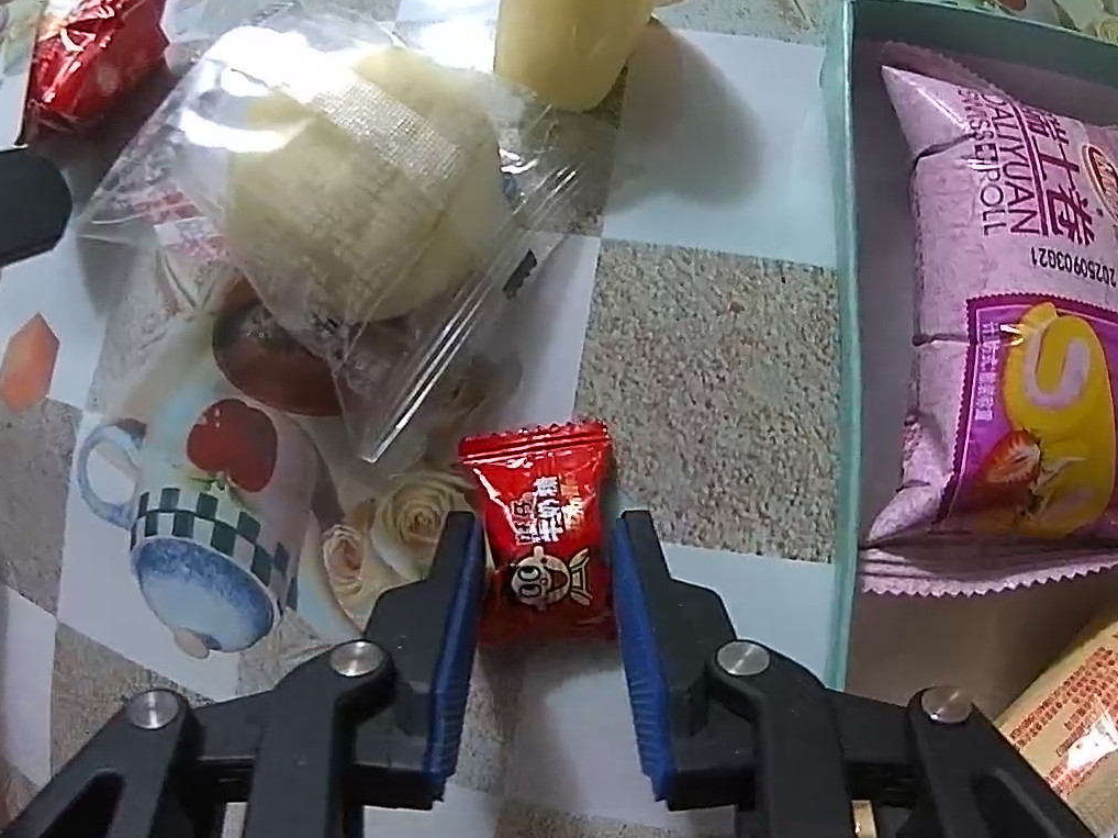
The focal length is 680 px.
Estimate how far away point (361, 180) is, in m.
0.12
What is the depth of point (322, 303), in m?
0.12
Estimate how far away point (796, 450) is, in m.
0.13
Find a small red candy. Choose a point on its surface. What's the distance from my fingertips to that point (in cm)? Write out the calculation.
Where the fingertips would meet: at (546, 540), depth ≈ 12.9 cm
Small red candy: at (545, 547), depth ≈ 11.7 cm
Ahead = object depth - fingertip depth = 11.7 - 12.9 = -1.2 cm
Right of the fingertips ≈ 0.0 cm
Down from the fingertips ≈ -0.2 cm
Distance = √(ahead² + right² + down²) = √((-1.2)² + 0.0² + (-0.2)²) = 1.2 cm
